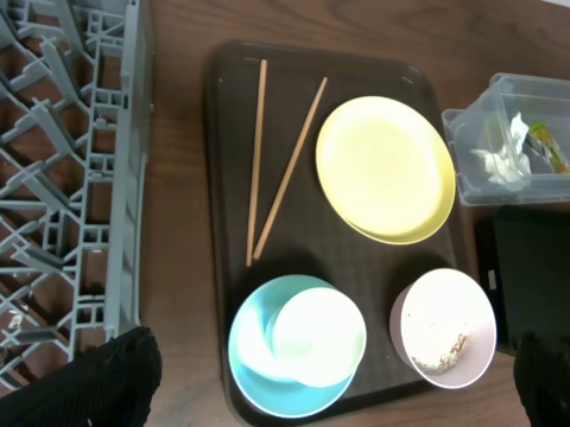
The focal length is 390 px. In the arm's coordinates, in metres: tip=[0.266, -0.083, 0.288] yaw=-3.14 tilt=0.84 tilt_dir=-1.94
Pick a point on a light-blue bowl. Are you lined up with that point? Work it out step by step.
Light-blue bowl: at (282, 397)
Spot straight below the gripper: (212, 340)
Error right in the picture ≈ 0.063 m
Error up in the picture ≈ -0.049 m
Picture right, in the arm's axes = (cos(yaw), sin(yaw)) = (cos(-3.14), sin(-3.14)) = (-1.000, -0.002)
Picture up, in the arm's axes = (-sin(yaw), cos(yaw)) = (0.002, -1.000)
Move = error right × picture right + error up × picture up = 0.063 × (-1.000, -0.002) + (-0.049) × (0.002, -1.000) = (-0.063, 0.049) m
Goal = tip + move = (0.266, -0.083) + (-0.063, 0.049) = (0.203, -0.034) m
Length of the move = √((-0.063)² + 0.049²) = 0.080 m
Lined up (within 0.02 m)? 0.080 ≥ 0.02, so no
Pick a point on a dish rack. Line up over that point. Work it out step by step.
Dish rack: at (18, 332)
Spot straight below the gripper: (212, 340)
Error right in the picture ≈ -0.150 m
Error up in the picture ≈ 0.003 m
Picture right, in the arm's axes = (cos(yaw), sin(yaw)) = (cos(-3.14), sin(-3.14)) = (-1.000, -0.002)
Picture up, in the arm's axes = (-sin(yaw), cos(yaw)) = (0.002, -1.000)
Move = error right × picture right + error up × picture up = -0.150 × (-1.000, -0.002) + 0.003 × (0.002, -1.000) = (0.150, -0.003) m
Goal = tip + move = (0.266, -0.083) + (0.150, -0.003) = (0.416, -0.086) m
Length of the move = √(0.150² + (-0.003)²) = 0.150 m
Already lined up (within 0.02 m)? 0.150 ≥ 0.02, so no
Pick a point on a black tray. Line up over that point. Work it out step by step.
Black tray: at (316, 248)
Spot straight below the gripper: (212, 340)
Error right in the picture ≈ 0.099 m
Error up in the picture ≈ 0.096 m
Picture right, in the arm's axes = (cos(yaw), sin(yaw)) = (cos(-3.14), sin(-3.14)) = (-1.000, -0.002)
Picture up, in the arm's axes = (-sin(yaw), cos(yaw)) = (0.002, -1.000)
Move = error right × picture right + error up × picture up = 0.099 × (-1.000, -0.002) + 0.096 × (0.002, -1.000) = (-0.099, -0.096) m
Goal = tip + move = (0.266, -0.083) + (-0.099, -0.096) = (0.167, -0.179) m
Length of the move = √((-0.099)² + (-0.096)²) = 0.138 m
Already lined up (within 0.02 m)? 0.138 ≥ 0.02, so no
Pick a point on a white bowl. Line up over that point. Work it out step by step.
White bowl: at (441, 308)
Spot straight below the gripper: (212, 340)
Error right in the picture ≈ 0.245 m
Error up in the picture ≈ 0.036 m
Picture right, in the arm's axes = (cos(yaw), sin(yaw)) = (cos(-3.14), sin(-3.14)) = (-1.000, -0.002)
Picture up, in the arm's axes = (-sin(yaw), cos(yaw)) = (0.002, -1.000)
Move = error right × picture right + error up × picture up = 0.245 × (-1.000, -0.002) + 0.036 × (0.002, -1.000) = (-0.245, -0.036) m
Goal = tip + move = (0.266, -0.083) + (-0.245, -0.036) = (0.021, -0.119) m
Length of the move = √((-0.245)² + (-0.036)²) = 0.248 m
Already lined up (within 0.02 m)? 0.248 ≥ 0.02, so no
